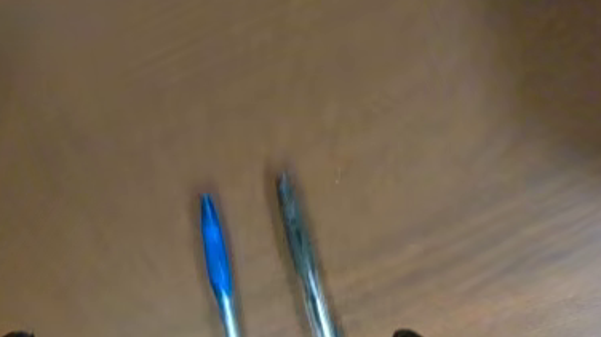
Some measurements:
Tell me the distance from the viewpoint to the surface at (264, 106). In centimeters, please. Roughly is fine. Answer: approx. 30 centimeters
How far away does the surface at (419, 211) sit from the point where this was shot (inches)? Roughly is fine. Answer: approx. 11 inches
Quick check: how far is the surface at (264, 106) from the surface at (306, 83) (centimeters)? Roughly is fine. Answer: approx. 3 centimeters
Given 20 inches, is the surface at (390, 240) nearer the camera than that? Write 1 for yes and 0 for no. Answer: 1
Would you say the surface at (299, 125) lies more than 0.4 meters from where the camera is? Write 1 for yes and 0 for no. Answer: 0
